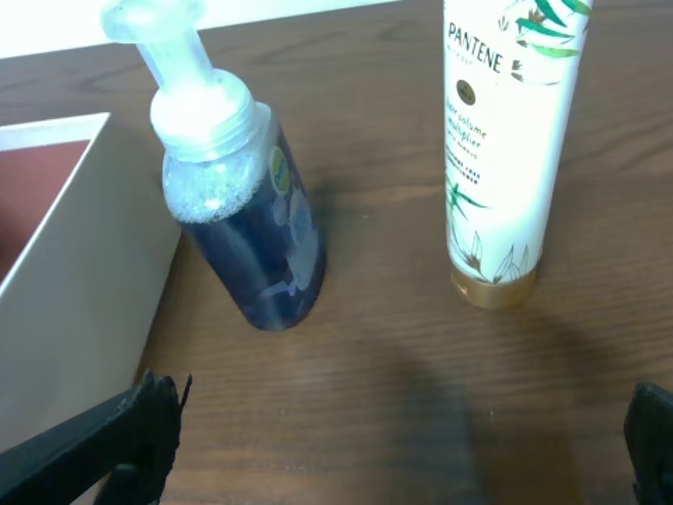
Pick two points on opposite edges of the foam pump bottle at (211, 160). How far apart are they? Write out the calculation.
Real size ≈ 5.6 cm
Edges: (163, 178), (283, 135)
Size in the image = √((283 − 163)² + (178 − 135)²) = 127 px
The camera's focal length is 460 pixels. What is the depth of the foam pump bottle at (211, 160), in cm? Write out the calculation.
Distance = focal length × real size ÷ size in the image = 460 × 5.6 ÷ 127 = 20.3 cm
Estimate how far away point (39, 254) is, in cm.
18.4
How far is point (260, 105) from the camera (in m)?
0.206
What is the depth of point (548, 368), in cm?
22.5
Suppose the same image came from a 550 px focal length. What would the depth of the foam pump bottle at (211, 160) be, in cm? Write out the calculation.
Distance = focal length × real size ÷ size in the image = 550 × 5.6 ÷ 127 = 24.3 cm
